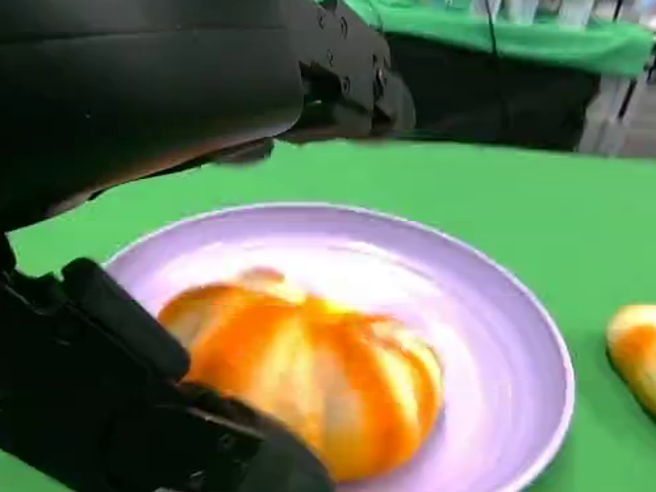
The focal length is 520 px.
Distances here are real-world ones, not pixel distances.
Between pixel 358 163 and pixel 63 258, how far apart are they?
259 mm

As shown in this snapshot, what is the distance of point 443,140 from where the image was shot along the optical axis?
0.973 meters

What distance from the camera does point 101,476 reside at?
99 millimetres

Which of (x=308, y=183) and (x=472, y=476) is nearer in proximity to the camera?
(x=472, y=476)

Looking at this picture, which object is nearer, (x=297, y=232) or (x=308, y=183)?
(x=297, y=232)

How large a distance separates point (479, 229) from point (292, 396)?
0.254 meters

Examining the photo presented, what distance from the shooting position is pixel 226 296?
6.95 inches

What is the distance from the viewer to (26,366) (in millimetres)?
82

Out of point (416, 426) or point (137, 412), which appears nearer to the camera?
point (137, 412)

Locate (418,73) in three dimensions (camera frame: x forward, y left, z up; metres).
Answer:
(0.914, -0.157, 0.301)

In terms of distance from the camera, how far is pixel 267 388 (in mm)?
149

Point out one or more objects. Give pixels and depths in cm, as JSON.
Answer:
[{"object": "bread", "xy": [306, 371], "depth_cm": 15.5}, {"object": "plate", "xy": [504, 344], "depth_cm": 23.6}]

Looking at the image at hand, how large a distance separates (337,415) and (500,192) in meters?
0.329

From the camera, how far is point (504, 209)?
15.82 inches

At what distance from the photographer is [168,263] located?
9.89 inches

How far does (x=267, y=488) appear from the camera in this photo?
12.1 centimetres

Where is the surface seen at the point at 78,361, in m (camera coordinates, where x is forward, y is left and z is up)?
(0.087, 0.043, -0.020)
